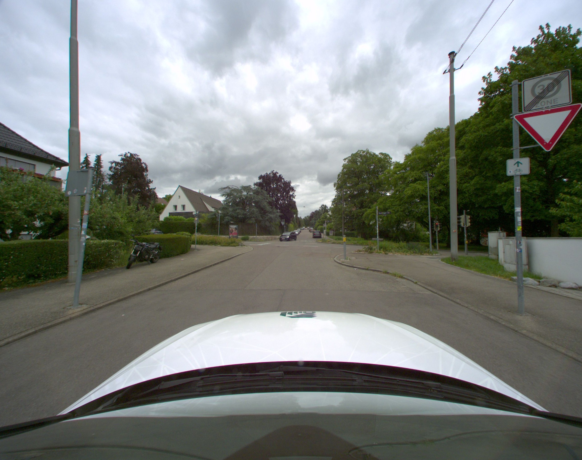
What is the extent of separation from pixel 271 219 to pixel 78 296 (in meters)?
36.2

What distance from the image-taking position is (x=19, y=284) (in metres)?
6.09

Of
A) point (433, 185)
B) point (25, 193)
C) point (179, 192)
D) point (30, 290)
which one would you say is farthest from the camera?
point (179, 192)

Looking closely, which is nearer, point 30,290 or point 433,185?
point 30,290

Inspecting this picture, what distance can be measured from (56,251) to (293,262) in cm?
823

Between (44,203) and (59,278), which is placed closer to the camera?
(59,278)

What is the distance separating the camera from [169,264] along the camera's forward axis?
385 inches

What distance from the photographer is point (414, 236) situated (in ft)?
139

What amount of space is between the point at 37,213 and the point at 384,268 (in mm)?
13271

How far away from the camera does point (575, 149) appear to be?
10.9m

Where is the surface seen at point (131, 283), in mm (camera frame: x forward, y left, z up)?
(6350, 4763, -1565)

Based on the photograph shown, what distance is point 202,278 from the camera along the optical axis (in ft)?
23.7

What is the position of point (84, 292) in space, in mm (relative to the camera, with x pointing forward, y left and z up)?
(5408, 5240, -1557)

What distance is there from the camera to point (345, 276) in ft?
22.9

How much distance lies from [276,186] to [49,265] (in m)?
50.7

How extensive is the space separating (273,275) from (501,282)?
647cm

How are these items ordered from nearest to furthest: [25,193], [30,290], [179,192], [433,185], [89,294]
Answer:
[89,294], [30,290], [25,193], [433,185], [179,192]

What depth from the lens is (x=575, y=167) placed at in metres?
11.0

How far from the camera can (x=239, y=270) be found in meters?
8.47

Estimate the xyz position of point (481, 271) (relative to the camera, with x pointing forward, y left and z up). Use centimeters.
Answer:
(728, -625, -141)

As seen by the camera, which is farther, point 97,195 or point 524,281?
point 97,195

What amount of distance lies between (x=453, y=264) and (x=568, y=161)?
31.1 feet

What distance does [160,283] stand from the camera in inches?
260
